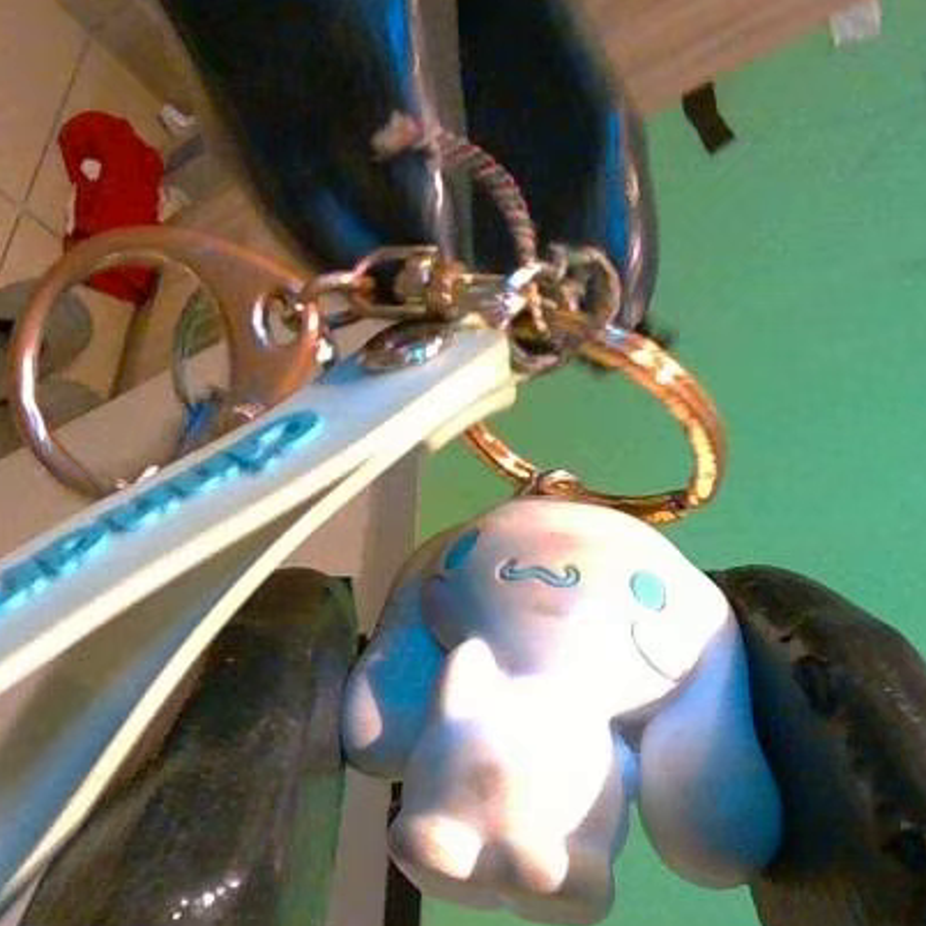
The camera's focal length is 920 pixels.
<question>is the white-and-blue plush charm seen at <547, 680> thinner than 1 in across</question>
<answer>no</answer>
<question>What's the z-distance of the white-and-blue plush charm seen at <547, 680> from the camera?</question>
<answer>I'd say 0.077 m.</answer>
